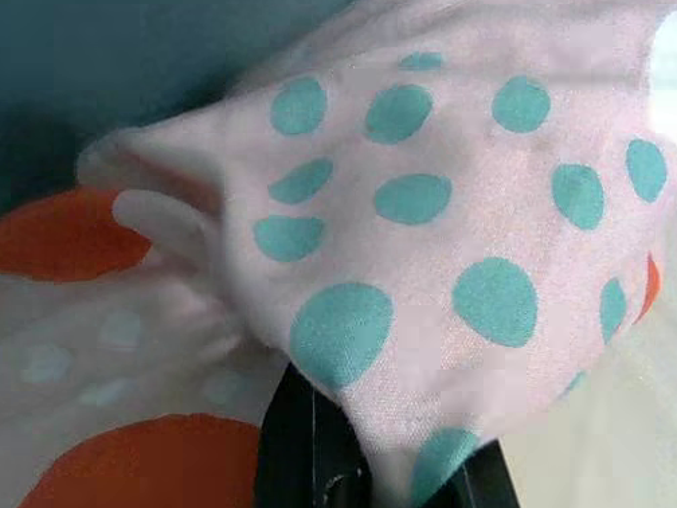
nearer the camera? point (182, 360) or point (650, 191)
point (650, 191)
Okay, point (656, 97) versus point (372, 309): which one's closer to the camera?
point (372, 309)
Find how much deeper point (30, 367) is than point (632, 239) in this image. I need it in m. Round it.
0.04 m
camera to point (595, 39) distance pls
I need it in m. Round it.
0.10 m
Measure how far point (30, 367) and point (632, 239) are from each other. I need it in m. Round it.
0.12 m
